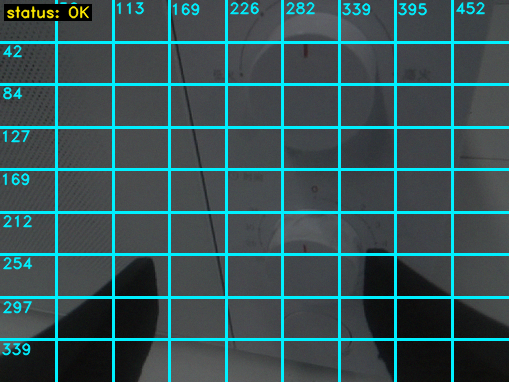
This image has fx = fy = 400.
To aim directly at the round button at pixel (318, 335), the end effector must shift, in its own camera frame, down.
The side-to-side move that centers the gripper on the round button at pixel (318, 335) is 2.7 centimetres right.
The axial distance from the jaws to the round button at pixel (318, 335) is 6.1 centimetres.
